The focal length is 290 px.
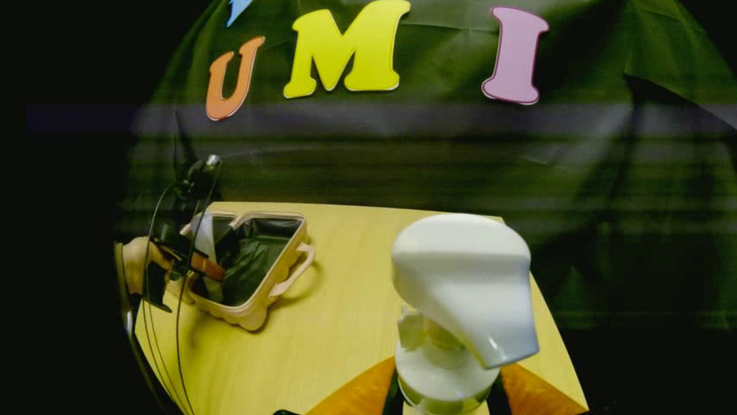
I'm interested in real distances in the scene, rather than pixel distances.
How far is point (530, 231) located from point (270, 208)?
889mm

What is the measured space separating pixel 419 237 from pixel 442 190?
79.6cm

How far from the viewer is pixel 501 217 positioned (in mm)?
848

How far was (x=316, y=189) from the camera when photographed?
0.923 meters

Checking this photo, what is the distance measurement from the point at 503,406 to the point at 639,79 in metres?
1.099

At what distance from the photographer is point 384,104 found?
2.478 feet

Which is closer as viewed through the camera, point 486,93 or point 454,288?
point 454,288

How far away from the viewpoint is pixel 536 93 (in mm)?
643

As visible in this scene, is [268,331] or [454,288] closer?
[454,288]

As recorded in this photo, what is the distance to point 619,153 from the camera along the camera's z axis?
2.131 ft

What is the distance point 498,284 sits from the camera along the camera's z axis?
0.216ft

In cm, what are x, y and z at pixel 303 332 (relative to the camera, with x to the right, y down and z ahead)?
(-13.0, 24.6, 46.7)

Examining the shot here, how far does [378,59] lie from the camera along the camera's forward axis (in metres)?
0.697

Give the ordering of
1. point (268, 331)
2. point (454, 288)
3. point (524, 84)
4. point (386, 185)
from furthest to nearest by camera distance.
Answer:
1. point (386, 185)
2. point (524, 84)
3. point (268, 331)
4. point (454, 288)

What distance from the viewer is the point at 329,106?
0.786 metres

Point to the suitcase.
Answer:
[252, 266]

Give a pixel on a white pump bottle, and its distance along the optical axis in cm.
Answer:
(456, 306), 6.5 cm

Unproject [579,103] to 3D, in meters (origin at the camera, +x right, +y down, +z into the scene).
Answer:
(0.573, -0.394, 0.626)

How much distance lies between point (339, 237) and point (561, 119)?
738 mm
